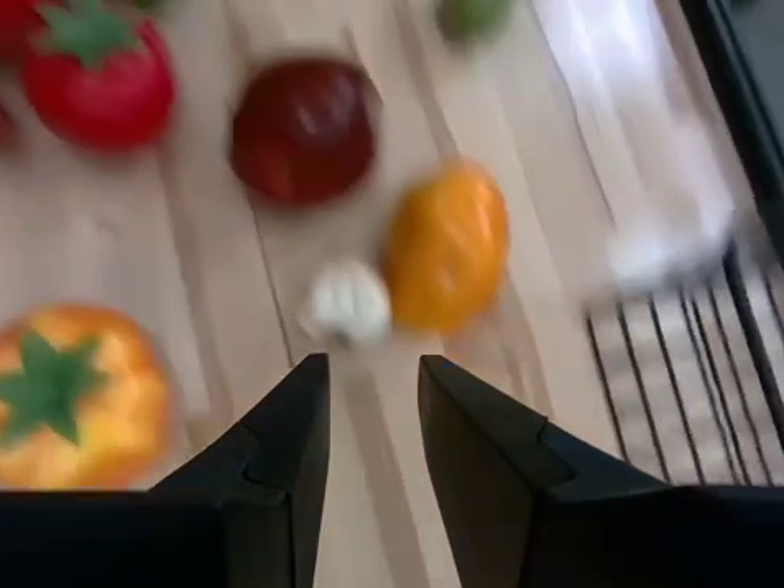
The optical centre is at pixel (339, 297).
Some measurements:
In cm, how far is the small white papery garlic bulb from the fingertips along x, y and z, given camera axes x right, y down, z forward? Positive values mean it lies in that axis's positive direction from the fingertips. (-0.5, -1.2, 14.3)
